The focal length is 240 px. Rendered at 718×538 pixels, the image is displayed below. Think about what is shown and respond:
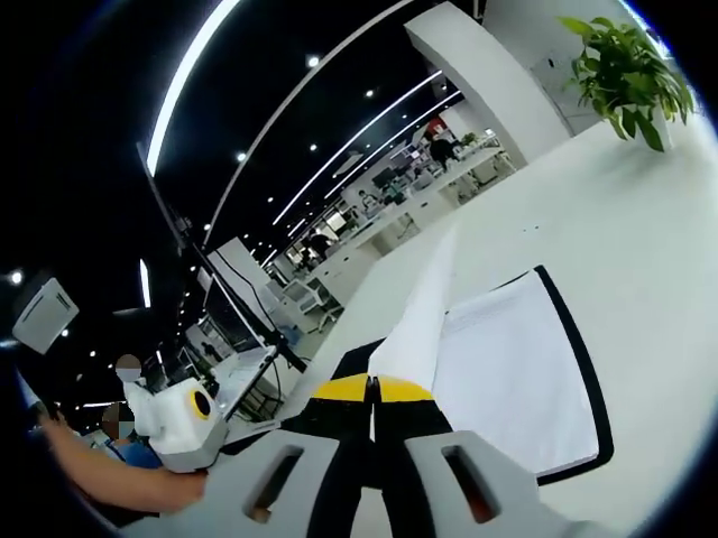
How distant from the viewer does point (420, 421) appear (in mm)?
68

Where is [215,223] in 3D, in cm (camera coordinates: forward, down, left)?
(368.1, -93.5, 284.5)

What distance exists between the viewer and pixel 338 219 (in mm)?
5562

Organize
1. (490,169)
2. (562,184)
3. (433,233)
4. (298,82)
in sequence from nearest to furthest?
(562,184) < (433,233) < (298,82) < (490,169)

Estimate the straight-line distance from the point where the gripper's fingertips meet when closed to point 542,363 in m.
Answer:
0.19

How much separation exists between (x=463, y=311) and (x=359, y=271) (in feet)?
8.03

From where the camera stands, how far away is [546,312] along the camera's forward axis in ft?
0.77

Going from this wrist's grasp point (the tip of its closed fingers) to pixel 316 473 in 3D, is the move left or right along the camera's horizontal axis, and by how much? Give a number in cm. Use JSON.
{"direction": "left", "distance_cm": 1.7}

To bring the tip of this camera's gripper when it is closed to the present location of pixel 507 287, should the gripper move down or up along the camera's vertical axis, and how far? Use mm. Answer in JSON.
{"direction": "up", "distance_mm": 39}

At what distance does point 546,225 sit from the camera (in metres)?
0.39

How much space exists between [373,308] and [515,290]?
46.1cm

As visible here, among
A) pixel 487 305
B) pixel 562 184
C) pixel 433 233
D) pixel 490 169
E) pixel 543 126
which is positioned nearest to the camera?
pixel 487 305

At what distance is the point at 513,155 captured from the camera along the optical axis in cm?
222.0

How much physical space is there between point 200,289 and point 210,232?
1.64 meters

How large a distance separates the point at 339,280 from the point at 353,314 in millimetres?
2161

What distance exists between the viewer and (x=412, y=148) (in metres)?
4.67

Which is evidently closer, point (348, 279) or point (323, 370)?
point (323, 370)

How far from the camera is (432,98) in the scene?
195.69 inches

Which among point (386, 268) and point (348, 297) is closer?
point (386, 268)

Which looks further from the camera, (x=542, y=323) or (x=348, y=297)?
(x=348, y=297)

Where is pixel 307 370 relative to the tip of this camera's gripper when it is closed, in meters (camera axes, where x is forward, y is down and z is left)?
(0.528, 0.229, 0.186)

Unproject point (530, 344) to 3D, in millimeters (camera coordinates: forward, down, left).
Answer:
(217, 82, -185)

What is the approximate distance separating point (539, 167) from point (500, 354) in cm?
81.5

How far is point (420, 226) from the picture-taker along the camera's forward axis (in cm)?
240.9

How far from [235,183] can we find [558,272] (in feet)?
12.54

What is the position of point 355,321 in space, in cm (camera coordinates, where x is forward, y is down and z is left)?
(73.9, 15.0, 4.3)

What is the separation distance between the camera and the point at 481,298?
1.186 ft
